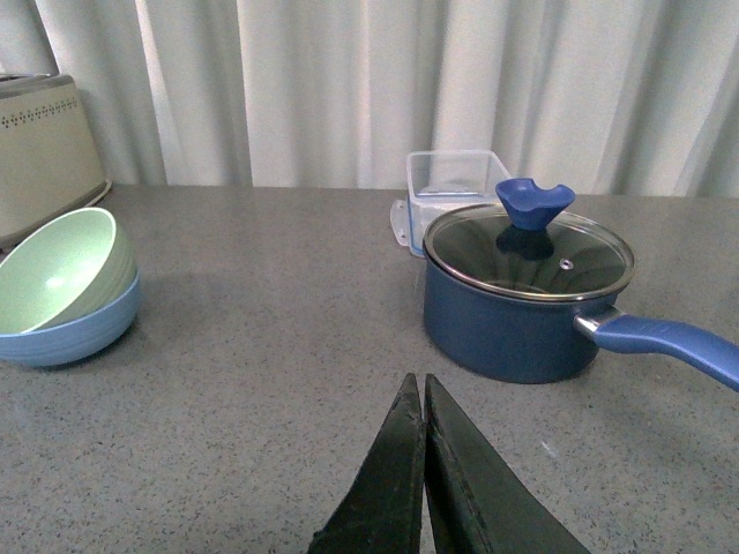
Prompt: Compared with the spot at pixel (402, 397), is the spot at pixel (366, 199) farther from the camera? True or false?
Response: True

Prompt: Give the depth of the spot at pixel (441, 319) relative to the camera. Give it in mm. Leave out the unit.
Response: 382

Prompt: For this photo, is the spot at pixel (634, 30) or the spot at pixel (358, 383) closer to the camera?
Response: spot at pixel (358, 383)

